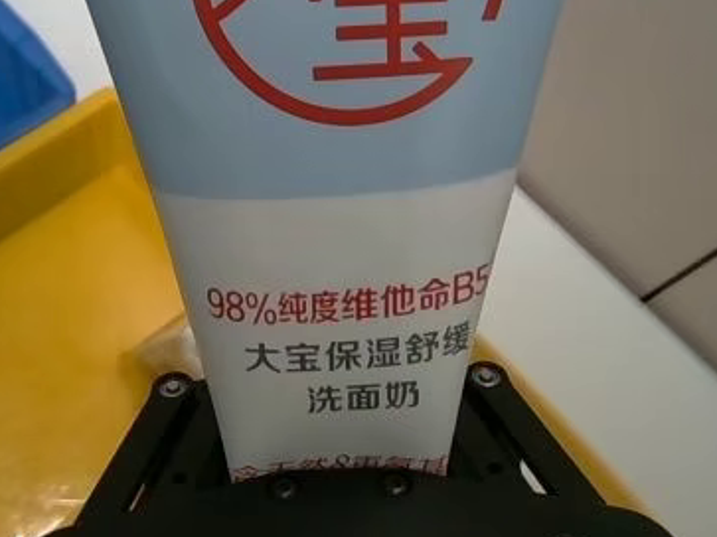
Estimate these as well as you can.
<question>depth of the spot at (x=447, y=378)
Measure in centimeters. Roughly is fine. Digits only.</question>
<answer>12</answer>
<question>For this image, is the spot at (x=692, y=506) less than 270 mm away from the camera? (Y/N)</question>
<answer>N</answer>
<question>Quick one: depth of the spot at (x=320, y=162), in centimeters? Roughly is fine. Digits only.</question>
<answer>9</answer>
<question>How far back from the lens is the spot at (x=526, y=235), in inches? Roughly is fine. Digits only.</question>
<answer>20</answer>
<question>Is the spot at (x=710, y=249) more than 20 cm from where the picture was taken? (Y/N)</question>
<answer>Y</answer>
